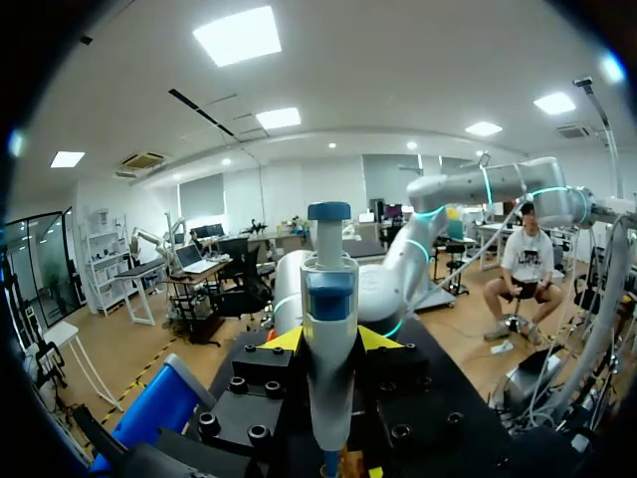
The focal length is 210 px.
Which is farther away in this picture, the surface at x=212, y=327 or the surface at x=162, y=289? the surface at x=162, y=289
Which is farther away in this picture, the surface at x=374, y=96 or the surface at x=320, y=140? the surface at x=320, y=140
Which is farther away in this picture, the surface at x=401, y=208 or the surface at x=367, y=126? the surface at x=401, y=208
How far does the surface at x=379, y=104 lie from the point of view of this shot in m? 2.41 meters
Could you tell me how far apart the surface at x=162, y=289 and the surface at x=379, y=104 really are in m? 5.18 meters
